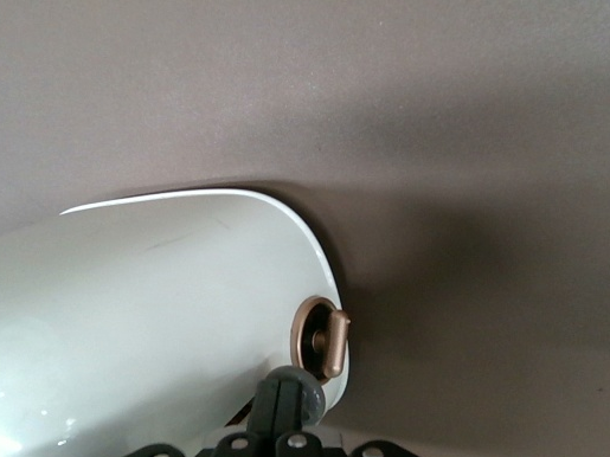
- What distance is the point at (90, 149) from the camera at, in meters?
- 0.302 m
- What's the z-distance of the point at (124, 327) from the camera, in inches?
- 5.5 in
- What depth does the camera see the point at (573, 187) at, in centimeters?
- 16.7 cm
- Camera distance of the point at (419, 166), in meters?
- 0.194 m
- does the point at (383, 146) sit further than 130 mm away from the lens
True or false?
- true
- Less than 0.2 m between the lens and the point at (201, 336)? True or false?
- true
